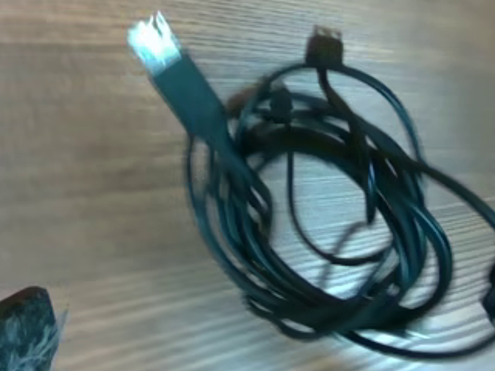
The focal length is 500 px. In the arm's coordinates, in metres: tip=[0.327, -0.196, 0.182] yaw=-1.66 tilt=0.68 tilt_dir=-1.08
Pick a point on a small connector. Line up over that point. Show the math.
Small connector: at (155, 45)
Spot straight below the gripper: (78, 171)
Offset right in the picture ≈ 0.041 m
Offset up in the picture ≈ 0.066 m
Picture right, in the arm's axes = (cos(yaw), sin(yaw)) = (cos(-1.66), sin(-1.66)) = (-0.089, -0.996)
Picture up, in the arm's axes = (-sin(yaw), cos(yaw)) = (0.996, -0.089)
Move = offset right · picture right + offset up · picture up = 0.041 · (-0.089, -0.996) + 0.066 · (0.996, -0.089) = (0.062, -0.047) m
New position = tip + move = (0.327, -0.196) + (0.062, -0.047) = (0.389, -0.243) m
Distance to move = √(0.062² + (-0.047)²) = 0.078 m
Lined up already (within 0.02 m)? 0.078 ≥ 0.02, so no
